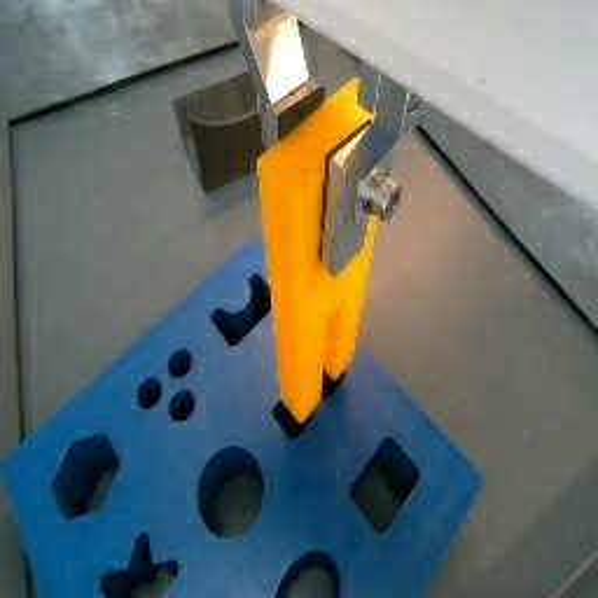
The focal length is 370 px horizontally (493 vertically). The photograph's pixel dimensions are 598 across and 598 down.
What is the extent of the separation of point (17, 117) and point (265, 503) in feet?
1.75

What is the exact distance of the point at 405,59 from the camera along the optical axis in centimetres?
7.4

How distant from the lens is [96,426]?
0.837ft

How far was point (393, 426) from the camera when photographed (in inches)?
9.90

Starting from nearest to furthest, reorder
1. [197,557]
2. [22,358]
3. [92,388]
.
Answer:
[197,557] < [92,388] < [22,358]

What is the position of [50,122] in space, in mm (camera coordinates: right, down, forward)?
(-338, -188, 506)

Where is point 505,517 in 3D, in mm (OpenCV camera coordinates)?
(159, 121, 270)

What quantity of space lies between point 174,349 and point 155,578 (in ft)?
0.39

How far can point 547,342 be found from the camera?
0.34 m

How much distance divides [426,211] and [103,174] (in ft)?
1.29

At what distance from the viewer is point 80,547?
0.722ft

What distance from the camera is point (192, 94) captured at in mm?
466

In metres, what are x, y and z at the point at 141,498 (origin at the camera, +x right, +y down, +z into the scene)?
(-0.097, 0.095, 0.233)

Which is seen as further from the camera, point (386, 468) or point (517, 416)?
point (517, 416)

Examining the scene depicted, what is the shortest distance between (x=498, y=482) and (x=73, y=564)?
299 millimetres

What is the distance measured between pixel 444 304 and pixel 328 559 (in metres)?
0.22

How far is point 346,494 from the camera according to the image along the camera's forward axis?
0.762 ft

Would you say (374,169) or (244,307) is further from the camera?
(244,307)

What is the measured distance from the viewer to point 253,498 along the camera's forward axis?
275 mm

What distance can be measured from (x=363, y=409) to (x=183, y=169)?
32.6cm

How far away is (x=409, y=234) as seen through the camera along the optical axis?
15.70 inches

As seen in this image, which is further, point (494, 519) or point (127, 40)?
point (127, 40)

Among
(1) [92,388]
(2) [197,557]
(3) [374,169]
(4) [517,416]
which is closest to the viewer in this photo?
(3) [374,169]
